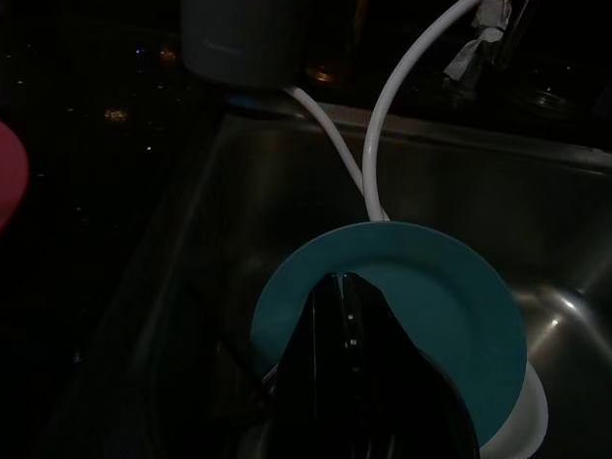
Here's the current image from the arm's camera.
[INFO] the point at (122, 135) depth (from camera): 0.258m
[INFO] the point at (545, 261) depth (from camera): 0.485m
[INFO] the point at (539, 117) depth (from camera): 0.445m
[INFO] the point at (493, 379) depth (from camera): 0.268m
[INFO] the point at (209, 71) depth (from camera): 0.356m
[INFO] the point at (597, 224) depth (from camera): 0.448m
